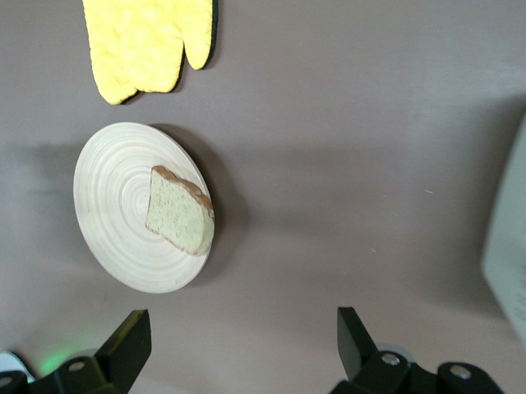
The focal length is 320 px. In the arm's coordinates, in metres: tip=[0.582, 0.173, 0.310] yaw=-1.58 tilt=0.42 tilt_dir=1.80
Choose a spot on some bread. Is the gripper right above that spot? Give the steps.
Bread: pixel (179, 217)
Going straight down, the gripper lands at: (343, 196)
Offset right in the image: about -0.245 m
Offset up in the image: about -0.041 m
Image right, in the arm's axes = (cos(yaw), sin(yaw)) = (cos(-1.58), sin(-1.58)) = (-0.009, -1.000)
Image up, in the arm's axes = (-sin(yaw), cos(yaw)) = (1.000, -0.009)
Move = offset right * image right + offset up * image up = -0.245 * (-0.009, -1.000) + (-0.041) * (1.000, -0.009) = (-0.039, 0.245) m
Target = tip + move = (0.582, 0.173) + (-0.039, 0.245) = (0.543, 0.418) m
Length of the move = sqrt((-0.039)^2 + 0.245^2) = 0.248 m
Lined up (within 0.02 m)? 0.248 >= 0.02, so no
